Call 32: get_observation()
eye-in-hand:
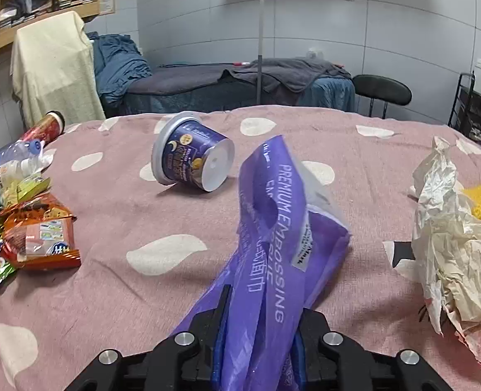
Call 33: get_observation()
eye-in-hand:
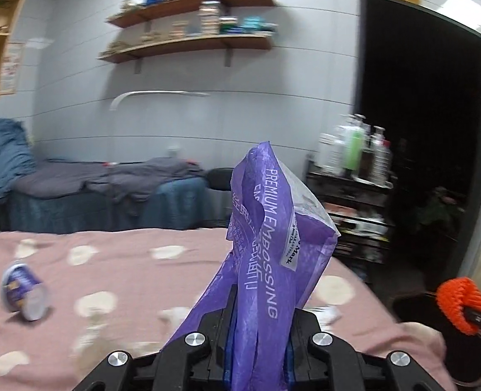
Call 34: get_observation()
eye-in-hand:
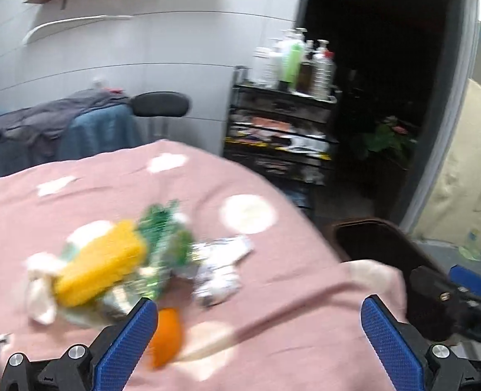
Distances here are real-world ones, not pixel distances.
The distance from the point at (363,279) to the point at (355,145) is 213 cm.
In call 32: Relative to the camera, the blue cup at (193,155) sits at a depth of 26 cm.
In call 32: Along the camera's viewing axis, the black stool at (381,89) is 107 cm out.
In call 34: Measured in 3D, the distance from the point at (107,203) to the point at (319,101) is 71 cm.
